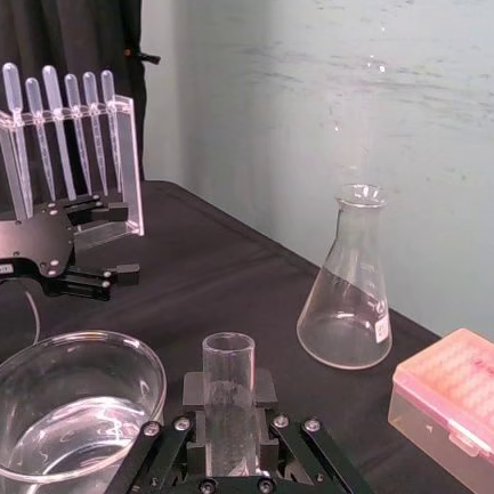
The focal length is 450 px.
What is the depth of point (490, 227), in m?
0.62
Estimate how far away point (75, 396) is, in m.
0.27
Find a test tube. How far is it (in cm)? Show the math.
Position in the image: (227, 453)
Edge pixels: (204, 404), (253, 403)
Apparent size = √((253 − 204)² + (404 − 403)²) = 49 px
Physical size ≈ 1.6 cm
Depth = focal length × physical size ÷ apparent size = 450 × 1.6 ÷ 49 = 14.7 cm
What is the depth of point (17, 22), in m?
0.92
